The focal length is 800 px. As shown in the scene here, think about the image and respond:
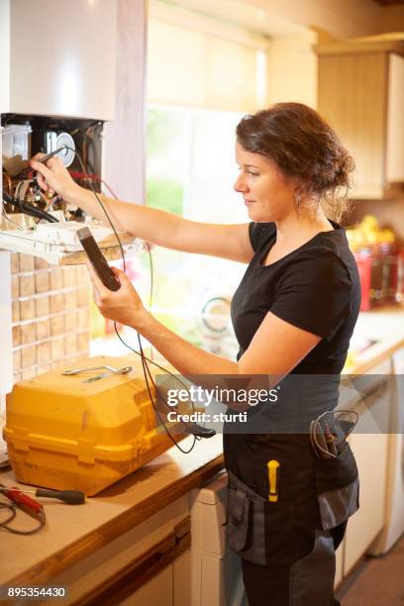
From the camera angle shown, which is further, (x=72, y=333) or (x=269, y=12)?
(x=269, y=12)

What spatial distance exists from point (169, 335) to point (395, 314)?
2325mm

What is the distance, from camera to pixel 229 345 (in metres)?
2.62

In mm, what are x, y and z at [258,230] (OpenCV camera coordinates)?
(133, -170, 1875)

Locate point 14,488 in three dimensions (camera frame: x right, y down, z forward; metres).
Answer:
(-0.37, 0.37, 1.60)

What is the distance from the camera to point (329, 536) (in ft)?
5.62

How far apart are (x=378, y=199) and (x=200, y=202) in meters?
1.16

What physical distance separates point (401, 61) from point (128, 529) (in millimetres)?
2968

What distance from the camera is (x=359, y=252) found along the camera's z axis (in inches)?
149

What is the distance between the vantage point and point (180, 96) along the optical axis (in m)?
3.20

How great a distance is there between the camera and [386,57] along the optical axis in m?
3.64

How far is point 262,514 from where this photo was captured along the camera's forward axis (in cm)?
167

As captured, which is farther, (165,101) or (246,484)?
(165,101)

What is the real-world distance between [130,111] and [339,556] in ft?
4.98

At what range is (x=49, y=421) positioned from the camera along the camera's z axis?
1.58 metres

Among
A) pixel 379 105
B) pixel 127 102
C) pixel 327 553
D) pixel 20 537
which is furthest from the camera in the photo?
pixel 379 105

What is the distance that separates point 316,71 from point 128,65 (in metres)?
1.88

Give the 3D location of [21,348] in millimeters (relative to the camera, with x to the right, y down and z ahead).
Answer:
(-468, 117, 2078)

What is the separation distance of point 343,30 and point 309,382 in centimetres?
274

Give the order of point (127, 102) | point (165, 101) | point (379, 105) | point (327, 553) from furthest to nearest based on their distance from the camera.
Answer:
1. point (379, 105)
2. point (165, 101)
3. point (127, 102)
4. point (327, 553)

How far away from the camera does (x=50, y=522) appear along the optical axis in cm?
146

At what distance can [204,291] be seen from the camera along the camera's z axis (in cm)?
283
